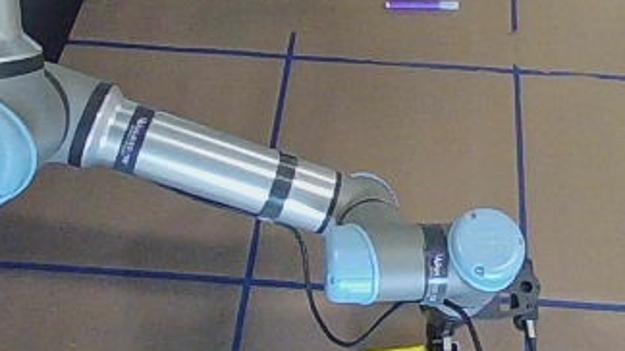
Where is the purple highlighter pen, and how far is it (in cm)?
(390, 4), 132.0 cm
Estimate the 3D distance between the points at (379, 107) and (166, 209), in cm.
37.3
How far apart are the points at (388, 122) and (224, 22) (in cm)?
36.7
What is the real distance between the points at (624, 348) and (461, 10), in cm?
62.9
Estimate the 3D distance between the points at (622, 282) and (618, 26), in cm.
48.4
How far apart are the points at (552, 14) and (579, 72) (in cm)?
13.4
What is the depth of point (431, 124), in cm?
117.3
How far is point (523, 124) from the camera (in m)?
1.179
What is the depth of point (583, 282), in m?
1.023
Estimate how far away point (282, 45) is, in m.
1.268
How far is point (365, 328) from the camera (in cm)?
98.3
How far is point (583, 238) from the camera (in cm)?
105.9
